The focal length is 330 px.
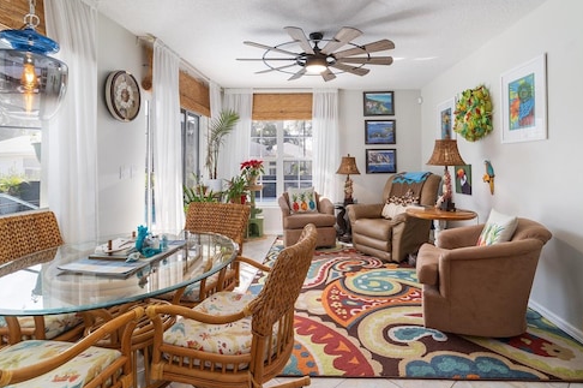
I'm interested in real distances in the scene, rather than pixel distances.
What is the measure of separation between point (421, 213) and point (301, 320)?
1618mm

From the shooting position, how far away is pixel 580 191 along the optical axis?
2.14 metres

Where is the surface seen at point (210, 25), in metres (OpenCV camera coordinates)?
(-0.73, -1.54, 2.92)

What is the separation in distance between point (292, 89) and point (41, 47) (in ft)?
14.4

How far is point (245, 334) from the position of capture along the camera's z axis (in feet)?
5.02

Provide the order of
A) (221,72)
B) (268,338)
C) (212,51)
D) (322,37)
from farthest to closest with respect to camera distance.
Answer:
(221,72) → (212,51) → (322,37) → (268,338)

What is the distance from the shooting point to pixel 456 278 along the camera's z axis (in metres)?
2.15

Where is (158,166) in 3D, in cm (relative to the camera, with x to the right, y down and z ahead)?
(-138, -30, 355)

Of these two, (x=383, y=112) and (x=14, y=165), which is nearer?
(x=14, y=165)

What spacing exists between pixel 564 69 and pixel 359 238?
288 cm

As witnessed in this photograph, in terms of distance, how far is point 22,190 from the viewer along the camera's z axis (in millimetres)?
2343

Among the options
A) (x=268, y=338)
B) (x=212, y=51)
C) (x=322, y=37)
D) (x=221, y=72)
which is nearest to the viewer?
(x=268, y=338)

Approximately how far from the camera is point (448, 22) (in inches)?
107

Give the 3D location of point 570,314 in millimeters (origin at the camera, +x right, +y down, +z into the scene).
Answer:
(2027, 867, 2269)

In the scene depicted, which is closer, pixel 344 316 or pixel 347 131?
pixel 344 316

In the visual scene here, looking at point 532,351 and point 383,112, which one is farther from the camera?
point 383,112

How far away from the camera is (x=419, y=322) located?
2.50 m

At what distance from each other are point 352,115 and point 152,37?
3.28 m

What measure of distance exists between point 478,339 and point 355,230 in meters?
2.31

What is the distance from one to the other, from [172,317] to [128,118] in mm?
1913

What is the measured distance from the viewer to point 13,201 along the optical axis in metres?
2.29

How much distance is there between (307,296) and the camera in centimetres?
308

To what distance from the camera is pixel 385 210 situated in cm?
456
